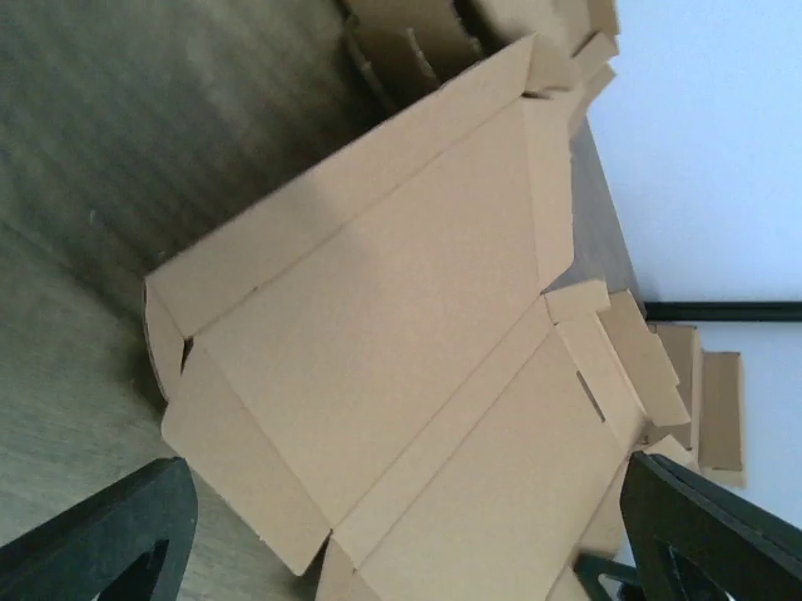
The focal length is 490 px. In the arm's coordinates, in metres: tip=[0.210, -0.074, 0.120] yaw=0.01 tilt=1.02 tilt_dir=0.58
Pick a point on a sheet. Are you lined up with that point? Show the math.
Sheet: at (401, 326)
Going straight down, the gripper lands at: (153, 425)
Error right in the image: about 0.107 m
Error up in the image: about 0.031 m
Image right, in the arm's axes = (cos(yaw), sin(yaw)) = (cos(0.01), sin(0.01)) = (1.000, 0.010)
Image up, in the arm's axes = (-sin(yaw), cos(yaw)) = (-0.010, 1.000)
Move = error right * image right + error up * image up = 0.107 * (1.000, 0.010) + 0.031 * (-0.010, 1.000) = (0.107, 0.032) m
Goal = tip + move = (0.210, -0.074) + (0.107, 0.032) = (0.317, -0.042) m
Distance to move = sqrt(0.107^2 + 0.032^2) = 0.112 m
Lined up (within 0.02 m)? 0.112 >= 0.02, so no
